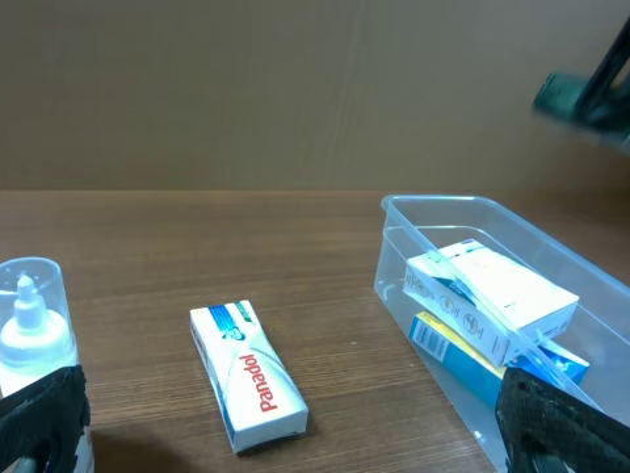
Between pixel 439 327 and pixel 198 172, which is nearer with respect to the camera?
pixel 439 327

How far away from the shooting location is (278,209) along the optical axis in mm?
585

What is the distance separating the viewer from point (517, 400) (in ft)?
0.292

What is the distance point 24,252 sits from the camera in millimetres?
417

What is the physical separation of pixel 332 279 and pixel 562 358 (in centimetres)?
21.5

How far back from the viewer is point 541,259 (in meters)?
0.389

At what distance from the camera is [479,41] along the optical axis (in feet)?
2.017

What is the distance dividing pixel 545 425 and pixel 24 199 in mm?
600

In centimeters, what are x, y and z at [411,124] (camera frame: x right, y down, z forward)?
(14.6, -17.0, 65.4)

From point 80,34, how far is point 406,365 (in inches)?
19.29

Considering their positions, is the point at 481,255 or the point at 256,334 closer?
the point at 256,334

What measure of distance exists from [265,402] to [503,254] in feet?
0.931

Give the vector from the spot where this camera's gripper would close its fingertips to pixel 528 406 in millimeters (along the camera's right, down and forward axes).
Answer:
(47, -1, -10)

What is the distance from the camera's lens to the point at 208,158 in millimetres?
586

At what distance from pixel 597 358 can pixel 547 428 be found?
1.061 ft

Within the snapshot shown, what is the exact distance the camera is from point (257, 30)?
520mm

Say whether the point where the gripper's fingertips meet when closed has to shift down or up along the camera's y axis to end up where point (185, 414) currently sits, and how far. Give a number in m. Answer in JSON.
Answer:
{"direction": "down", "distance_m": 0.087}

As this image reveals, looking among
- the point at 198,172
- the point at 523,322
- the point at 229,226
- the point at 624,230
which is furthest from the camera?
the point at 624,230

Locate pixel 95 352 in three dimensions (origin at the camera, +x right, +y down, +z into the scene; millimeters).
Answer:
(-171, 90, 321)

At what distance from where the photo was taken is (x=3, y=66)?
45.9 centimetres

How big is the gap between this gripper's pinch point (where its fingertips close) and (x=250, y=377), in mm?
202

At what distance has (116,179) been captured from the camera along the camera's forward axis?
56.3 cm

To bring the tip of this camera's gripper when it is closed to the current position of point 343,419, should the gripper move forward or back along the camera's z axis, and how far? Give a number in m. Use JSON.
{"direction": "forward", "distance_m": 0.206}

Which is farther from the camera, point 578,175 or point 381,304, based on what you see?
point 578,175

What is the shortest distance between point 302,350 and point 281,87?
363 mm

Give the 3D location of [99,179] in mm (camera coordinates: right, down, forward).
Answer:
(-289, -77, 556)

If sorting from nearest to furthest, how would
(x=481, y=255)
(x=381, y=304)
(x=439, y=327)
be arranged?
(x=439, y=327) < (x=481, y=255) < (x=381, y=304)
